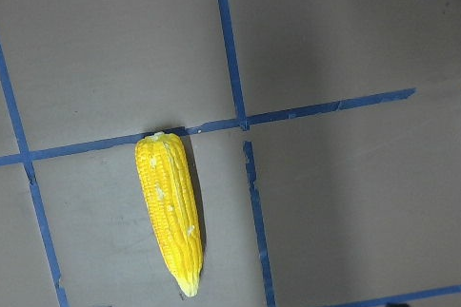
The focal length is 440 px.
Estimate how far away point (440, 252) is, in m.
0.506
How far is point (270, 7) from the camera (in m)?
0.448
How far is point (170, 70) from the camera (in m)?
0.462
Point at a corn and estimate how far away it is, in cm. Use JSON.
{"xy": [163, 168], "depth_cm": 43.8}
